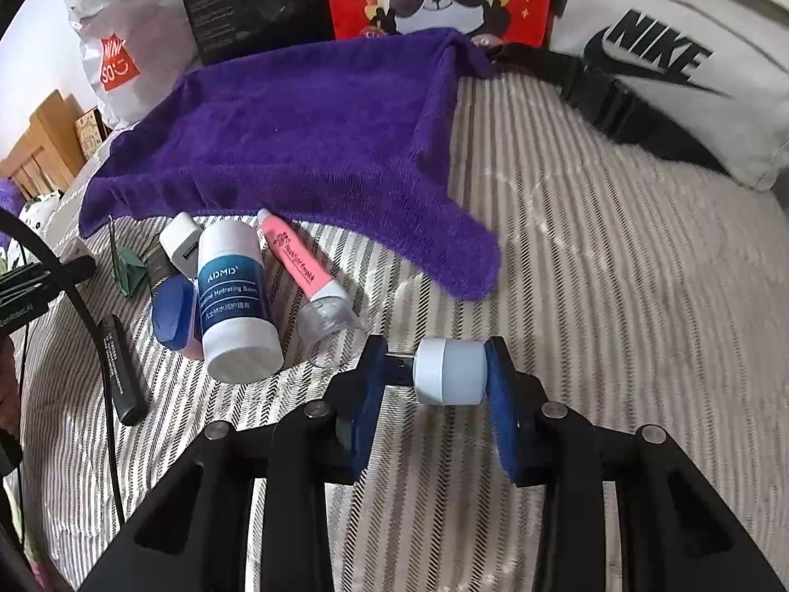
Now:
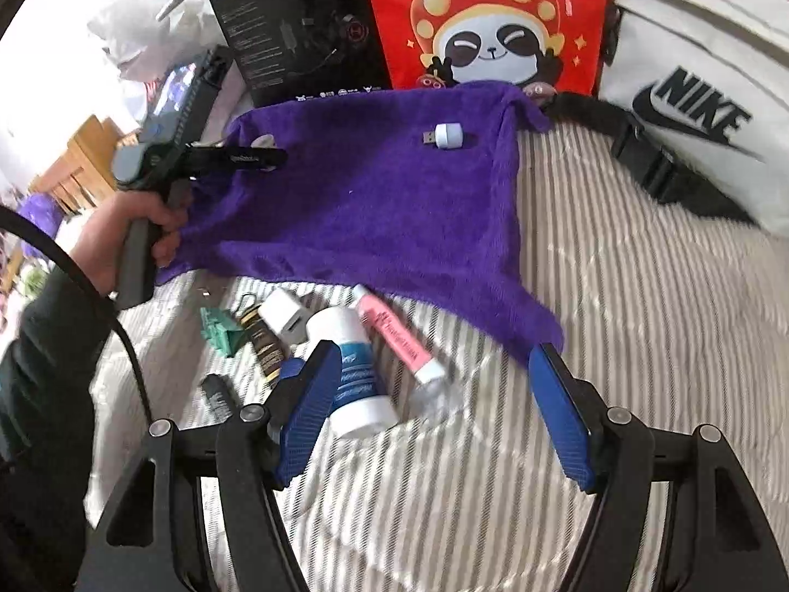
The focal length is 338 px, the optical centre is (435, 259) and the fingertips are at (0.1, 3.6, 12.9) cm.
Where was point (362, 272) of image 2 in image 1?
[265, 186]
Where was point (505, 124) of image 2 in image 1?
[443, 58]
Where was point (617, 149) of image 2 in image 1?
[567, 92]
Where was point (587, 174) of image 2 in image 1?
[533, 113]
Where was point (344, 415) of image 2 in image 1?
[211, 338]
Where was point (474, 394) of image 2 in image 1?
[385, 329]
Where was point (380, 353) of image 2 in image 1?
[278, 283]
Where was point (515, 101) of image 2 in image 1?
[456, 42]
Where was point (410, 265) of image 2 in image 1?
[315, 168]
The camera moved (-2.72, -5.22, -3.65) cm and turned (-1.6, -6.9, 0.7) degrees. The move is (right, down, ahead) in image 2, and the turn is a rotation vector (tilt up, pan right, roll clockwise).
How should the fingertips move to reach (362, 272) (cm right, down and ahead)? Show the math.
Match in image 1: (265, 186)
Lens distortion: too large to triangulate
Depth by eye ~ 21.0 cm
Right of the camera ~ -4.7 cm
Down from the camera ~ 0.8 cm
From the fingertips = (right, down, depth) - fingertips = (-4.7, 0.8, 21.0) - (0.1, 3.6, 12.9) = (-4.8, -2.8, 8.1) cm
Would closing now pinch that exact spot? no
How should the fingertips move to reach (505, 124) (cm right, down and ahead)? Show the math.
Match in image 1: (443, 58)
Lens distortion: too large to triangulate
Depth by eye ~ 26.7 cm
Right of the camera ~ 5.9 cm
Down from the camera ~ -11.5 cm
From the fingertips = (right, down, depth) - fingertips = (5.9, -11.5, 26.7) - (0.1, 3.6, 12.9) = (5.8, -15.1, 13.8) cm
Would closing now pinch that exact spot? no
